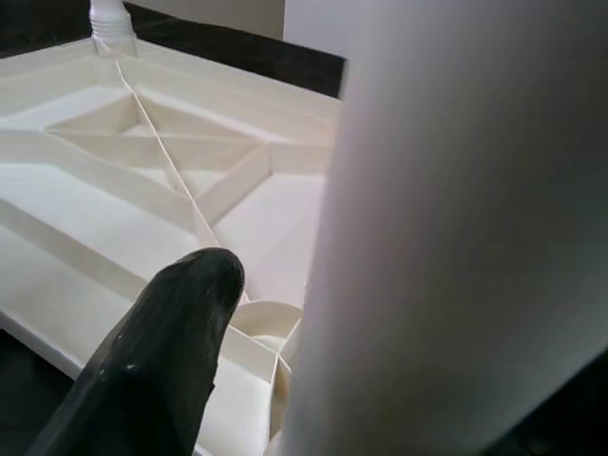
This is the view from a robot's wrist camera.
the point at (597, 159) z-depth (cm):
3.6
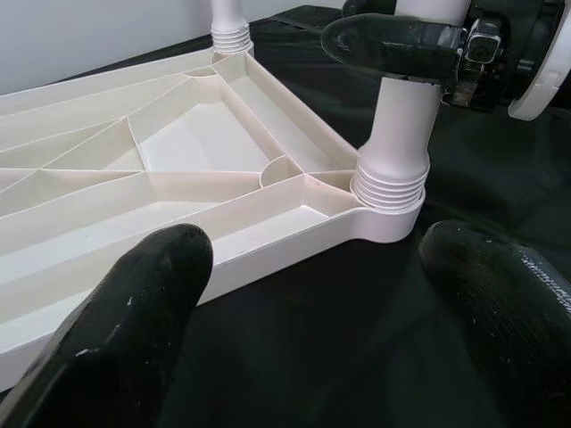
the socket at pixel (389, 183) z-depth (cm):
22.1
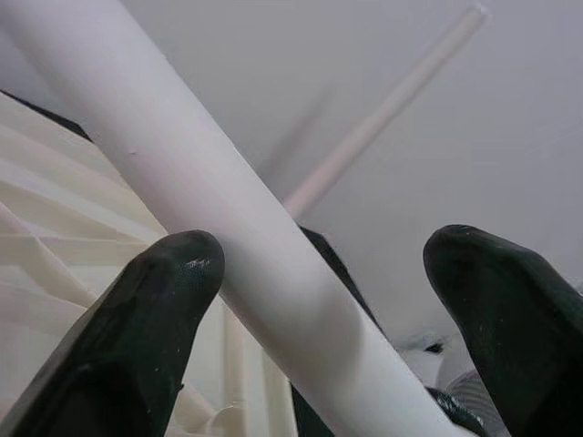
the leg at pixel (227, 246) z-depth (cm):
10.0
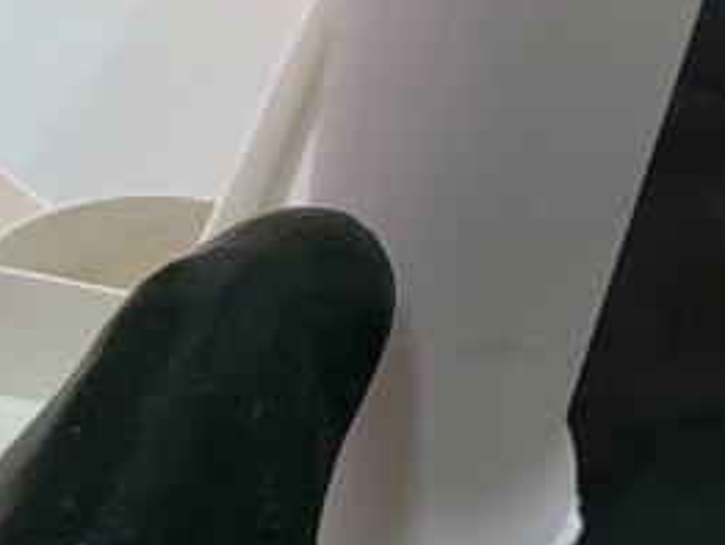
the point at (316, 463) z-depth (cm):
8.0
